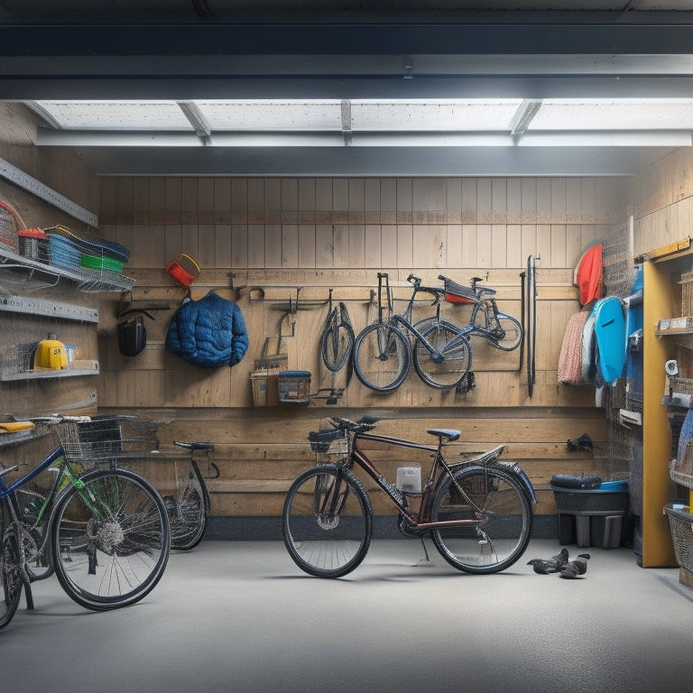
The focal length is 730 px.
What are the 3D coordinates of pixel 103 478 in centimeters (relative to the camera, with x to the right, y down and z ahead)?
(-131, 71, 395)

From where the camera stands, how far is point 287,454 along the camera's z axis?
19.4 feet

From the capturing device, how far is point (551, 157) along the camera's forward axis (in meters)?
5.57

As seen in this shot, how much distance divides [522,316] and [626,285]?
2.86ft

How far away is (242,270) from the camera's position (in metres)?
5.96

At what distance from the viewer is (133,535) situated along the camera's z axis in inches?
181

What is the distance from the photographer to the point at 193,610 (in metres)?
4.04

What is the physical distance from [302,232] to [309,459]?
6.06 ft

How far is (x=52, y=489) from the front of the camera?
3.93 m

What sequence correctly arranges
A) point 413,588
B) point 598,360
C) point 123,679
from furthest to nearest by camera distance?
point 598,360, point 413,588, point 123,679

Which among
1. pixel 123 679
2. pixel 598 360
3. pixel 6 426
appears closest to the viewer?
pixel 123 679

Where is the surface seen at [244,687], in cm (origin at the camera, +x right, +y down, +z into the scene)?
(-43, 143, 306)

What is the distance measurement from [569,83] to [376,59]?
1018 millimetres

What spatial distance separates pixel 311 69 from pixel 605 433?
3.88 m

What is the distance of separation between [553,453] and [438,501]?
1.56 metres

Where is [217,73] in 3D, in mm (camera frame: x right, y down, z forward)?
(-611, -1297, 3473)

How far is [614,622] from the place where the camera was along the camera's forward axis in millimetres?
3863

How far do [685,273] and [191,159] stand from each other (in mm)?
3598

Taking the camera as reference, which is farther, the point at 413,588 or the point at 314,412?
the point at 314,412

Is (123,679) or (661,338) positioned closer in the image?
(123,679)

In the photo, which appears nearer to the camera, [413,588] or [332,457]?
[413,588]

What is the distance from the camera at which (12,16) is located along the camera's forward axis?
3289mm

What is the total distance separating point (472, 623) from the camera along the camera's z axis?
381cm
